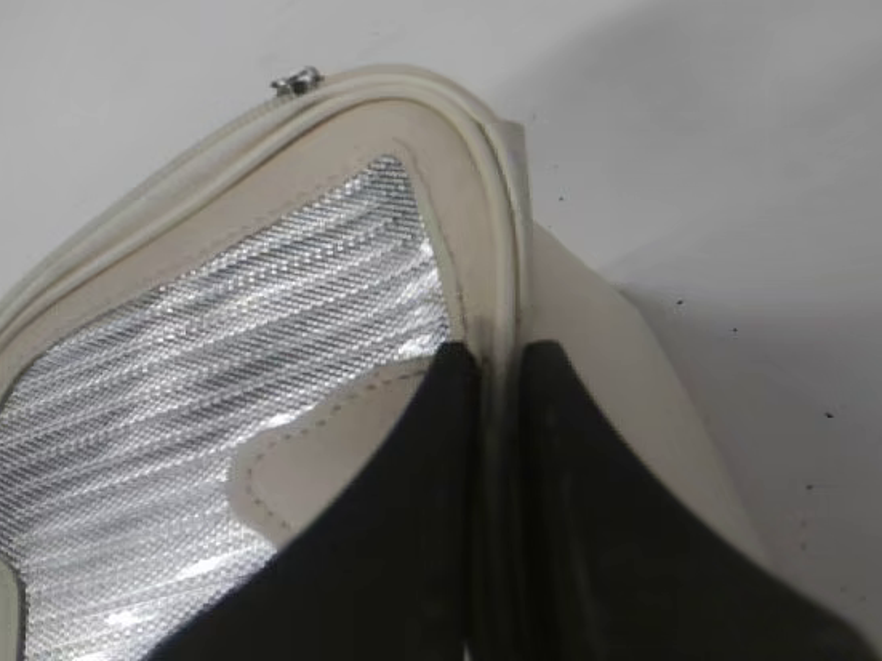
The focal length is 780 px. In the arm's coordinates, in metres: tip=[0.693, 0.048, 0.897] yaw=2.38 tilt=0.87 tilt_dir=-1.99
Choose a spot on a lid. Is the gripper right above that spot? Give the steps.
Lid: at (493, 373)
Going straight down, the gripper lands at: (632, 471)
Gap right in the picture ≈ 0.002 m
Gap up in the picture ≈ 0.003 m
Picture right, in the arm's axes = (cos(yaw), sin(yaw)) = (cos(2.38), sin(2.38)) = (-0.724, 0.690)
Picture up, in the arm's axes = (-sin(yaw), cos(yaw)) = (-0.690, -0.724)
Move = gap right × picture right + gap up × picture up = 0.002 × (-0.724, 0.690) + 0.003 × (-0.690, -0.724) = (-0.004, -0.001) m
Goal = tip + move = (0.693, 0.048) + (-0.004, -0.001) = (0.689, 0.047) m
Distance to move = √((-0.004)² + (-0.001)²) = 0.004 m
Lined up (within 0.02 m)? 0.004 < 0.02, so yes
